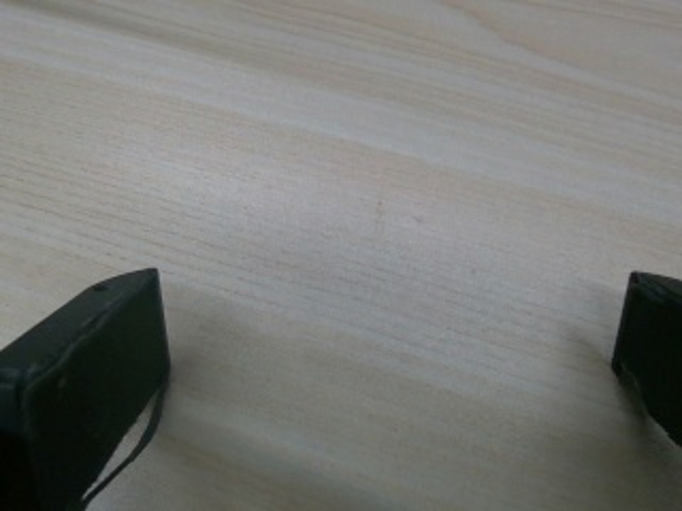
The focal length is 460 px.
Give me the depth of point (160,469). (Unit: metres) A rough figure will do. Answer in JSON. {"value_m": 0.09}
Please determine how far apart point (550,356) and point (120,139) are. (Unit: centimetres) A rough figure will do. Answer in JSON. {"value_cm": 12}
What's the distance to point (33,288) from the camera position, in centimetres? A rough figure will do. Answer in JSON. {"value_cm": 11}
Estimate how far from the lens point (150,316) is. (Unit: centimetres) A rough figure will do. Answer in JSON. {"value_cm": 8}
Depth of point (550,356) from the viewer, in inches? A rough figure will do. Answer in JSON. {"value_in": 4}
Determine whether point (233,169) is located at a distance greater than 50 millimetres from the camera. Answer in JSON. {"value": true}
